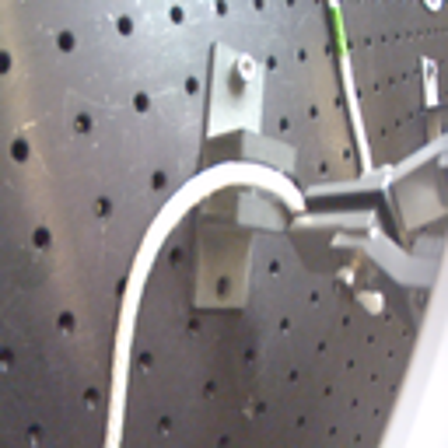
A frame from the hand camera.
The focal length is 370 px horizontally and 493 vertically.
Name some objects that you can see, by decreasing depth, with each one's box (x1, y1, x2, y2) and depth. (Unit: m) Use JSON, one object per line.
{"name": "white cable", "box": [329, 0, 374, 172], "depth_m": 0.213}
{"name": "gray metal bracket", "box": [192, 42, 294, 312], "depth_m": 0.138}
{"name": "white cable", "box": [105, 161, 304, 448], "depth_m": 0.128}
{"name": "metal pegboard", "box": [0, 0, 448, 448], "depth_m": 0.125}

